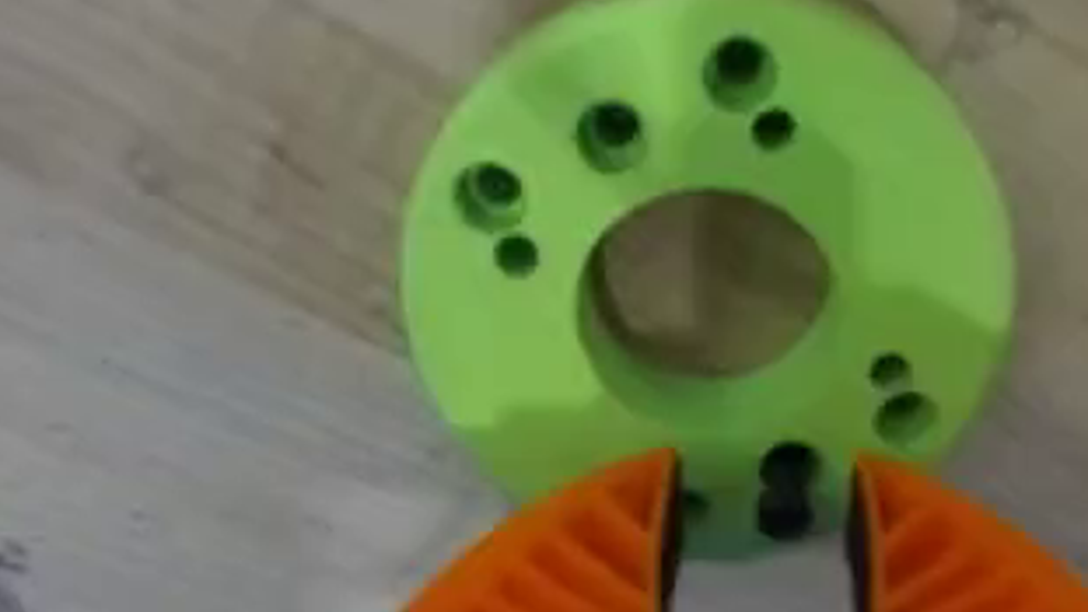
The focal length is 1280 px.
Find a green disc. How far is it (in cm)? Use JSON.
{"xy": [697, 85], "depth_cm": 17.5}
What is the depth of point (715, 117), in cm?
17.7
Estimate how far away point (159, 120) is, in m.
0.199
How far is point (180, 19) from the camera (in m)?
0.191
